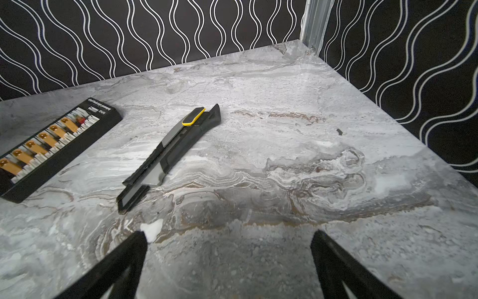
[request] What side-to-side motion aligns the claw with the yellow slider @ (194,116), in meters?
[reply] 0.049 m left, roughly.
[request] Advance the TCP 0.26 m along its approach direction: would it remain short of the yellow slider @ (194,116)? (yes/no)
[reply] no
